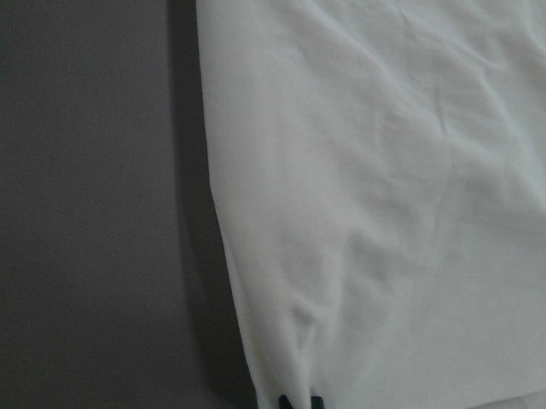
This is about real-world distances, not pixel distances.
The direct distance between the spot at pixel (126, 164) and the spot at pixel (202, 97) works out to 4.1 centimeters.
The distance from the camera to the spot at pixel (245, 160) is 15.7 centimeters.
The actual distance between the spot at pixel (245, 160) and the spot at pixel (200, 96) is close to 3.2 centimeters.
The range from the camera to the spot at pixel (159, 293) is 14.9 centimeters.
